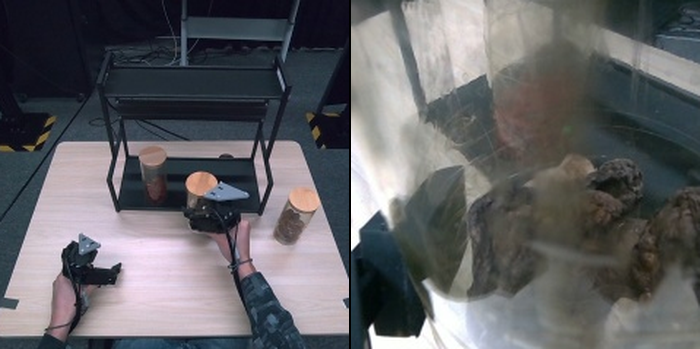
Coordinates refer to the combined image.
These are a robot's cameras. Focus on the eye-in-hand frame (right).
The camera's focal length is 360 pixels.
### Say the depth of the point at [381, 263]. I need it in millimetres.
73 millimetres

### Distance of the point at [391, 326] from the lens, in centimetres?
7.4 centimetres

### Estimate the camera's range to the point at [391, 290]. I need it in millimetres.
73 millimetres

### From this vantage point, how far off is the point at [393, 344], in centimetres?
17.9 centimetres

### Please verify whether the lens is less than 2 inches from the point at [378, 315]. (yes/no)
No

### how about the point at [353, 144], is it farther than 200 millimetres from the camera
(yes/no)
Yes

